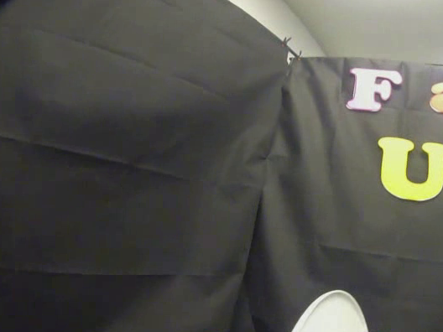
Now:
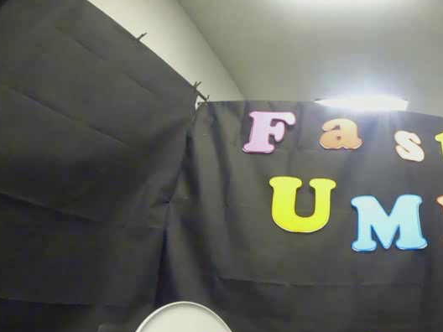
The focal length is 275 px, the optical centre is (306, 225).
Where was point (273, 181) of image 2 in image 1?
[383, 142]
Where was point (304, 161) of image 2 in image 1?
[415, 123]
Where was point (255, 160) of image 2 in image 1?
[361, 118]
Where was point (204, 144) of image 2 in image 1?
[303, 99]
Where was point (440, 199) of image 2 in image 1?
out of view
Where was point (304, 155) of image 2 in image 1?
[414, 117]
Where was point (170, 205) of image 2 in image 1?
[267, 163]
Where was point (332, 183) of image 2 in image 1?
out of view
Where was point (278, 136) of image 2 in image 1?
[385, 94]
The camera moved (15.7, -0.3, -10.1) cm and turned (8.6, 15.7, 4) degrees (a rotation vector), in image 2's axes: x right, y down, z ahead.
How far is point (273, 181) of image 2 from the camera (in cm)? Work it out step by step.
Same point in image 1: (383, 142)
Lens distortion: too large to triangulate
Estimated depth ≈ 137.4 cm
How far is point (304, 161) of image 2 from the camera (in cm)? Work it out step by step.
Same point in image 1: (415, 123)
Lens distortion: too large to triangulate
Estimated depth ≈ 143.3 cm
